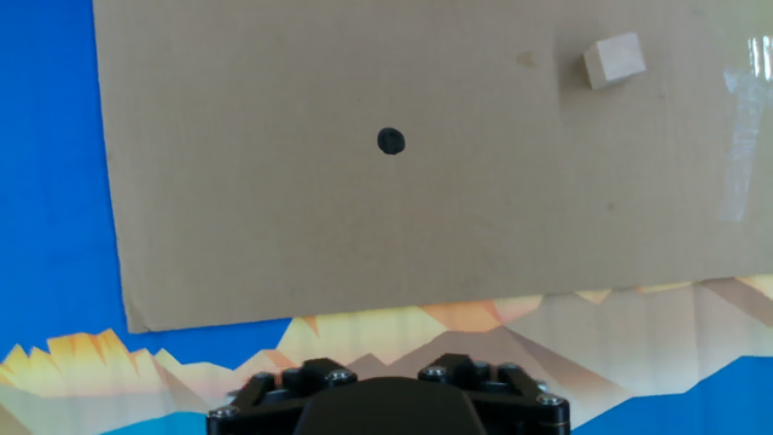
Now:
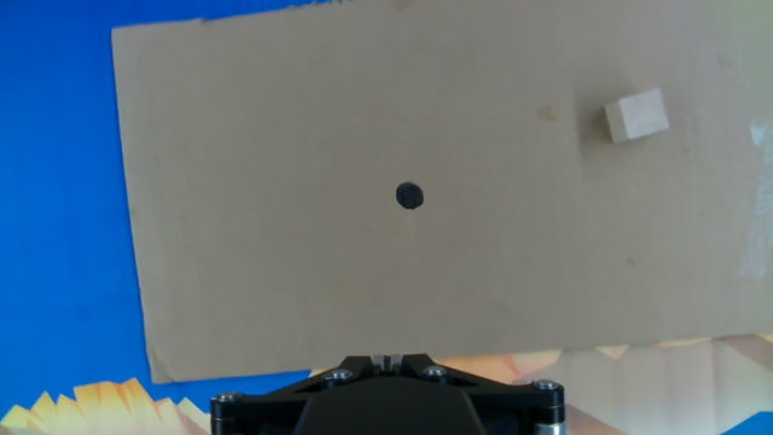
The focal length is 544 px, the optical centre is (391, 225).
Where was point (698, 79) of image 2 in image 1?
[673, 26]
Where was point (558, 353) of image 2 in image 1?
[540, 298]
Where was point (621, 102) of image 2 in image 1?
[598, 44]
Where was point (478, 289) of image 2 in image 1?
[460, 235]
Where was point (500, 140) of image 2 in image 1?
[481, 86]
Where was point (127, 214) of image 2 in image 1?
[105, 161]
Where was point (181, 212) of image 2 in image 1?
[161, 158]
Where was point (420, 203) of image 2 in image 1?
[402, 149]
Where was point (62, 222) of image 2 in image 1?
[39, 170]
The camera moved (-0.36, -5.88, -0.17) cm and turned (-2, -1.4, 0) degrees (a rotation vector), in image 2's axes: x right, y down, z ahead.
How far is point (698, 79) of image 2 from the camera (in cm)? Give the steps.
Same point in image 1: (673, 26)
Lens distortion: small
Without the rotation = (673, 26) rotated by (2, 1.4, 0) degrees = (694, 1)
Disparity in y = 1 - 79 = -78 px
Pixels from centre = 1 - 225 = -224 px
Depth = (focal length * move down - pixels from centre * move ahead) / disparity = (544 * (-5.88) - (-224) * (-0.17)) / (-78) = (-3198.72 - 38.08) / (-78) = -3236.8 / (-78) = 41.5 cm
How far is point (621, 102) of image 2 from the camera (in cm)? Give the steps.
Same point in image 1: (598, 44)
Lens distortion: small
Without the rotation = (598, 44) rotated by (2, 1.4, 0) degrees = (616, 21)
Disparity in y = 21 - 102 = -81 px
Pixels from centre = 21 - 225 = -204 px
Depth = (focal length * move down - pixels from centre * move ahead) / disparity = (544 * (-5.88) - (-204) * (-0.17)) / (-81) = (-3198.72 - 34.68) / (-81) = -3233.4 / (-81) = 39.9 cm
